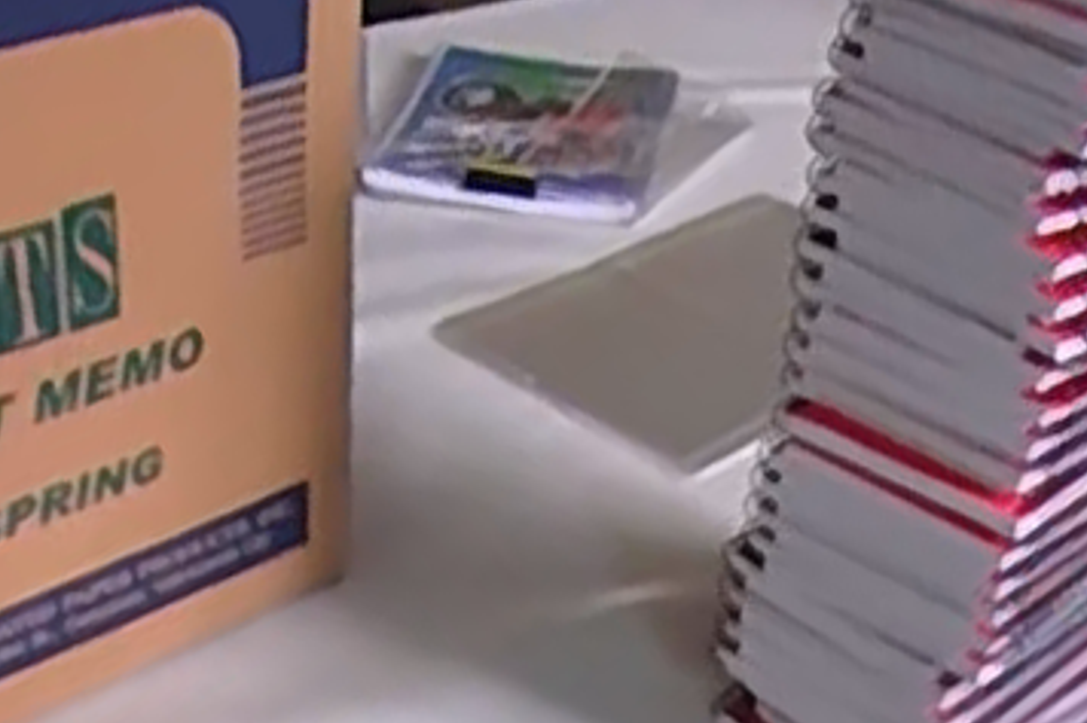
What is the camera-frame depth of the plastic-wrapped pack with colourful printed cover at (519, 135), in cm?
115.0
